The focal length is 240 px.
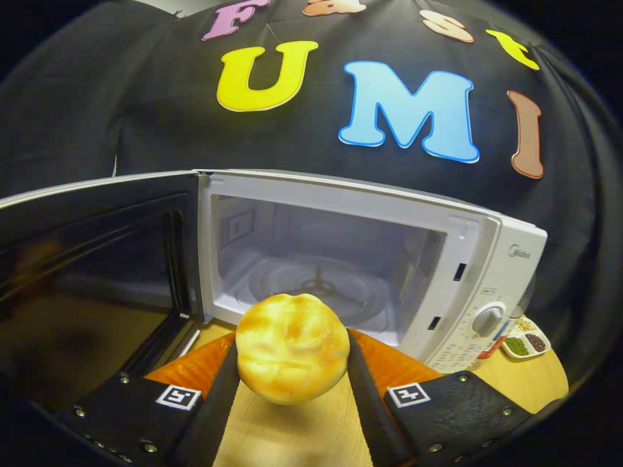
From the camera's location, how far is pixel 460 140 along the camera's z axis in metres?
0.460

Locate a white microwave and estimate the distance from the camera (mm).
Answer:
(478,260), 187 mm

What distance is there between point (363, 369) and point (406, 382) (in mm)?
23

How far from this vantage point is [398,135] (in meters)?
0.500

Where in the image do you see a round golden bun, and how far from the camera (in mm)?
[292,347], 106 mm

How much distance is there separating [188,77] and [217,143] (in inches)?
13.55

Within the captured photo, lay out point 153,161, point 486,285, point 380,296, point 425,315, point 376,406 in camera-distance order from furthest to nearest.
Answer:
point 153,161, point 380,296, point 425,315, point 486,285, point 376,406

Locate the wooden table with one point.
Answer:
(288,442)

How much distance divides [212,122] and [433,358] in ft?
2.562

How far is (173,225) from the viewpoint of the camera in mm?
215

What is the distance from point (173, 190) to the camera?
0.631 ft

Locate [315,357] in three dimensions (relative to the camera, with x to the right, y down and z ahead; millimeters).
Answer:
(3, 70, 104)

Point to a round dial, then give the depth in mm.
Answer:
(487,320), 184 mm

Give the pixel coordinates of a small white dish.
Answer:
[525,339]

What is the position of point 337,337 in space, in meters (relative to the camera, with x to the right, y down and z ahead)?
(0.015, 0.064, 0.117)

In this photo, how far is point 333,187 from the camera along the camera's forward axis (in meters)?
0.204

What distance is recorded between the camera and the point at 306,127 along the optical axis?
1.788 feet

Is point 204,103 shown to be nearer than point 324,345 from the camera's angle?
No

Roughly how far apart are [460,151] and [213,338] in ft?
2.174

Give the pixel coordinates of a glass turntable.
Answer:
(325, 289)

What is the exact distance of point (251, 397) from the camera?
0.189m

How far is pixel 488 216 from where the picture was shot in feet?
0.581

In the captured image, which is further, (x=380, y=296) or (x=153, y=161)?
(x=153, y=161)
